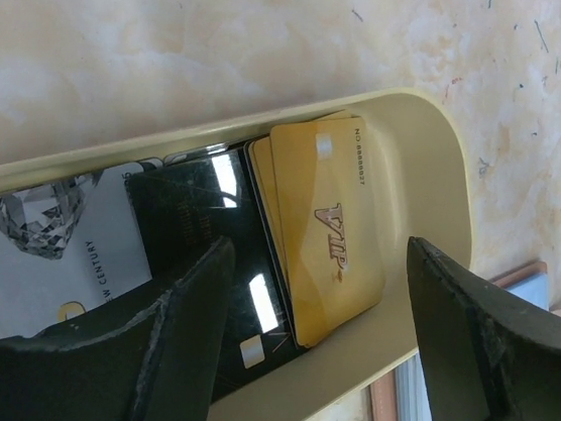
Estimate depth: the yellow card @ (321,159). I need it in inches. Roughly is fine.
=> Maybe 7 in.
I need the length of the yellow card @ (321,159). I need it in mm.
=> I make the yellow card @ (321,159) about 85 mm.
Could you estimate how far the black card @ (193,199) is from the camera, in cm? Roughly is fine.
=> The camera is 15 cm from the black card @ (193,199).
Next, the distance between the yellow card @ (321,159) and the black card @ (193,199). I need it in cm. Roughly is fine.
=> Close to 5 cm.
